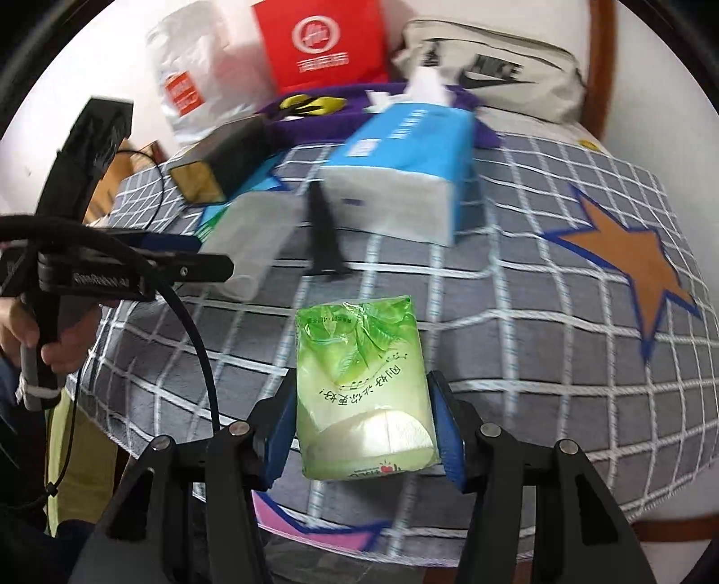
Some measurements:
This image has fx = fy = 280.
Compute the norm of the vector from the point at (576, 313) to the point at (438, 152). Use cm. 13.3 centimetres
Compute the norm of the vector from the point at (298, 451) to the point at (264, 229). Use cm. 17.0 centimetres
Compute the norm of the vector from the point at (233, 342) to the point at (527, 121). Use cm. 51.1 centimetres
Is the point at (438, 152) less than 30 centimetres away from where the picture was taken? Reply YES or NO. YES
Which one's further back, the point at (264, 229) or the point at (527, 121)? the point at (527, 121)
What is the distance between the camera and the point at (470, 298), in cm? 15.6 centimetres
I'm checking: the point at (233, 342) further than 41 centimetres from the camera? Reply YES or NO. NO
